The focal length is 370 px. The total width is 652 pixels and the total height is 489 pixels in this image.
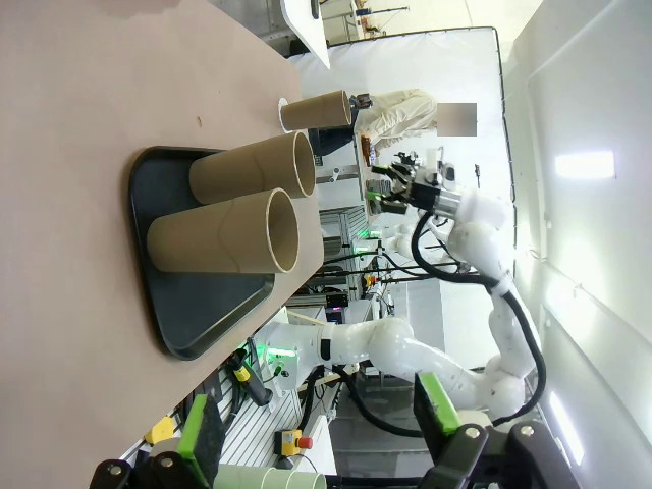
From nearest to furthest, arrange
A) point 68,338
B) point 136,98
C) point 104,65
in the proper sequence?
point 68,338 < point 104,65 < point 136,98

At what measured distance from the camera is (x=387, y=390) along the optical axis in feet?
14.012

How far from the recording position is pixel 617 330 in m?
2.035

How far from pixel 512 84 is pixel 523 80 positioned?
5.65 inches

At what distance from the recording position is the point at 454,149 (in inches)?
129.35

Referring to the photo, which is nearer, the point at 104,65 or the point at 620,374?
the point at 104,65

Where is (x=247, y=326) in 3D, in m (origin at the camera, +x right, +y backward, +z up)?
(-0.122, -0.607, -0.125)

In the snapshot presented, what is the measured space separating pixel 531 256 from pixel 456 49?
2.412 meters

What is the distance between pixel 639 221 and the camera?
1.749 meters

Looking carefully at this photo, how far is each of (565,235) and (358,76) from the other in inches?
98.44

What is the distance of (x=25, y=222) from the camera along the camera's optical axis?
236mm

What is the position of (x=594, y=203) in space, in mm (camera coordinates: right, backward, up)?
(2204, -2371, 395)

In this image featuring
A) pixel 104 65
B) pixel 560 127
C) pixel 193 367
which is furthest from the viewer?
pixel 560 127

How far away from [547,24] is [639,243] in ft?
7.313

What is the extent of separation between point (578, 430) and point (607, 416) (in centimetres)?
61.9

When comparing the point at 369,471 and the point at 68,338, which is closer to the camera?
the point at 68,338

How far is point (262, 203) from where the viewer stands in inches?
13.25

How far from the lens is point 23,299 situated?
230 mm

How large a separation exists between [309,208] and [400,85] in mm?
2765

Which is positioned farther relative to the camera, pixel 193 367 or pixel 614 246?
pixel 614 246

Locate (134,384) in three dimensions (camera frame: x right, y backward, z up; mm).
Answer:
(-201, -352, -144)

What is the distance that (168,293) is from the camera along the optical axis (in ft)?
1.394

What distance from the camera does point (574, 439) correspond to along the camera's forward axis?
2.556m
